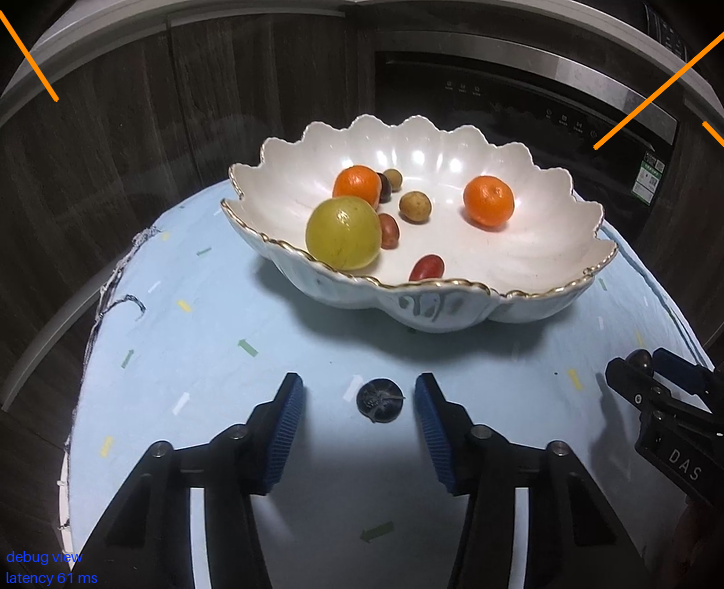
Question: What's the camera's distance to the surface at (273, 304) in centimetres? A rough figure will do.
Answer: 17

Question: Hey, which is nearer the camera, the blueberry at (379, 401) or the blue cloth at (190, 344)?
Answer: blueberry

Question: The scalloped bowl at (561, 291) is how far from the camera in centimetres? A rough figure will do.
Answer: 9

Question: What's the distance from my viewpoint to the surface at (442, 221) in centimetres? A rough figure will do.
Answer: 22

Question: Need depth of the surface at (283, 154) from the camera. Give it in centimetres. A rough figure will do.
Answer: 22

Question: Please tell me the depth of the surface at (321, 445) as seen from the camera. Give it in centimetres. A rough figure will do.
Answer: 12

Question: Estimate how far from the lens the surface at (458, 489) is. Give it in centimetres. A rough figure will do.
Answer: 6

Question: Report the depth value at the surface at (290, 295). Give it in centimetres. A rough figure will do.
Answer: 18

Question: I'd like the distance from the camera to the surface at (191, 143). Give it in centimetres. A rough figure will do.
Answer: 31

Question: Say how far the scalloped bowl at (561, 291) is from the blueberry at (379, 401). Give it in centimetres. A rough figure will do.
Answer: 9

